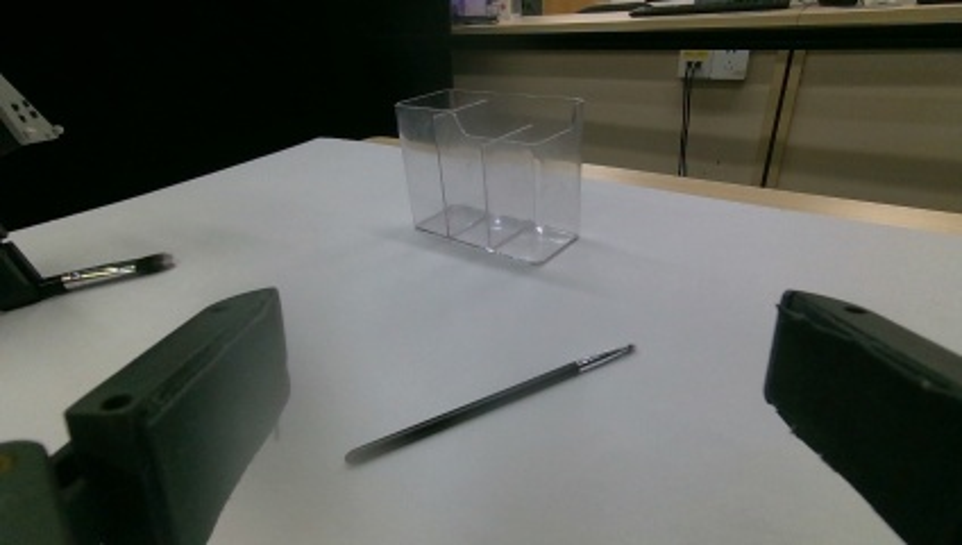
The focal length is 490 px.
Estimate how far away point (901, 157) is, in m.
1.201
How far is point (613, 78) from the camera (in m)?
1.487
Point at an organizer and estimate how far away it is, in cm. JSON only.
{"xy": [488, 141], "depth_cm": 31.5}
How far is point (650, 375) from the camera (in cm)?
23.6
